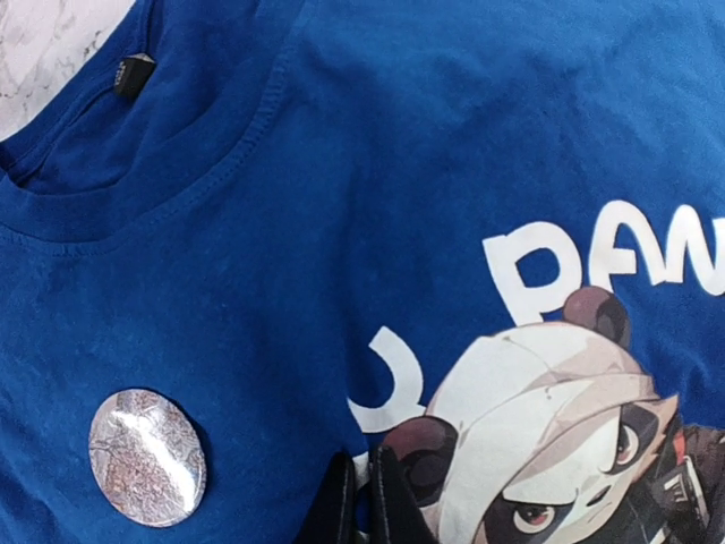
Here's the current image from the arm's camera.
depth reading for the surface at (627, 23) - 10.0 cm.
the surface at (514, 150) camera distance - 10.0 cm.
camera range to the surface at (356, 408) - 9.6 cm.
